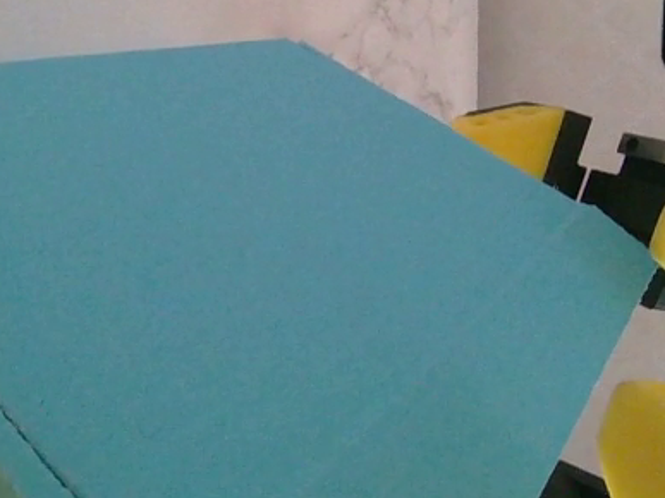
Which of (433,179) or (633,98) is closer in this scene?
(433,179)

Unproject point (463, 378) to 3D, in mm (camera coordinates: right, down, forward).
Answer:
(23, 23, 126)

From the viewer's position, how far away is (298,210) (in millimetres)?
150

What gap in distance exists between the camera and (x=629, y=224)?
0.276m

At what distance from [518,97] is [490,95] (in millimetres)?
27

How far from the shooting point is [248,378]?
4.18 inches

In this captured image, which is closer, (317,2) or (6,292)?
(6,292)

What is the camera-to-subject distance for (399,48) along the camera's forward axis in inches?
18.56

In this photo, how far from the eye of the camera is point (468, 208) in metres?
0.177

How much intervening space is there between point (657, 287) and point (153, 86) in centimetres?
19.4

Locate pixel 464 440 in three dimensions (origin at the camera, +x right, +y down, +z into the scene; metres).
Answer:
(0.021, 0.031, 0.116)

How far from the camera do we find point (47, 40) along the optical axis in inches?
8.12

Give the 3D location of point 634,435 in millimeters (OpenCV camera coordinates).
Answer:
(39, 24, 94)

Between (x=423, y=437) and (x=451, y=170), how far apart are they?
98 mm

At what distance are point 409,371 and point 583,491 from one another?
397 millimetres

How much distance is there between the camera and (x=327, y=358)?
117 millimetres

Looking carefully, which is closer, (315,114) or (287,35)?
(315,114)

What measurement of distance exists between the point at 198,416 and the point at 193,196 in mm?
56

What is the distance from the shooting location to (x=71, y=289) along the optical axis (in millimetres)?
106

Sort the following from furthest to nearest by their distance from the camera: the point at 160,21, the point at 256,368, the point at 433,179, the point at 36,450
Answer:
the point at 160,21, the point at 433,179, the point at 256,368, the point at 36,450

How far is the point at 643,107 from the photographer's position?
0.642m

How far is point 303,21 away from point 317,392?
0.922 ft

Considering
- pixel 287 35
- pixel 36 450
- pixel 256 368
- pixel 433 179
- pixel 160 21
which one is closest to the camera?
pixel 36 450
